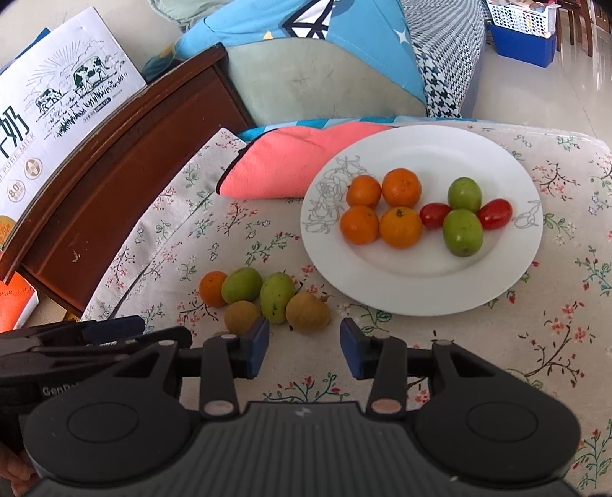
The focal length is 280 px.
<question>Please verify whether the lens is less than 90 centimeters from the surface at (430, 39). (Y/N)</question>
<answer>Y</answer>
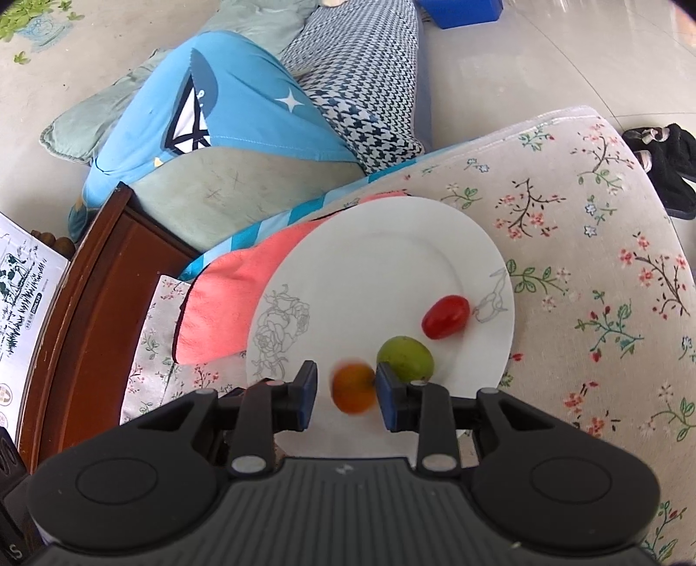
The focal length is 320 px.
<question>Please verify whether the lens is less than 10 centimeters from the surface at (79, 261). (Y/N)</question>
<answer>N</answer>
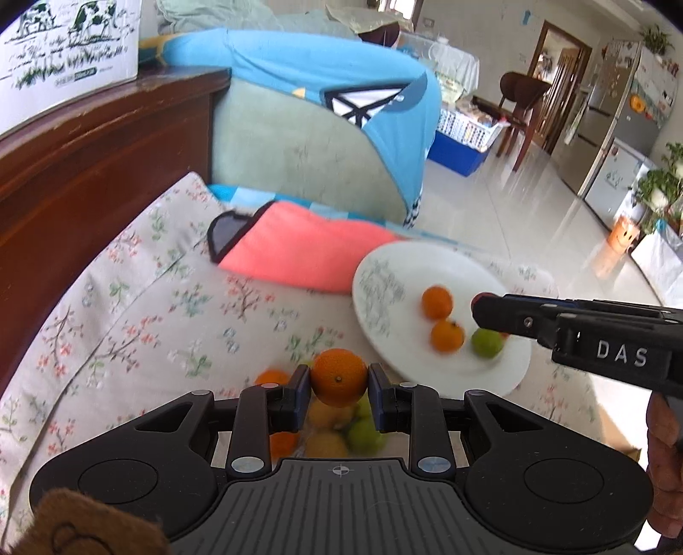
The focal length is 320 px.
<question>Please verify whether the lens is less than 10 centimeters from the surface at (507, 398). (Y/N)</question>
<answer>N</answer>
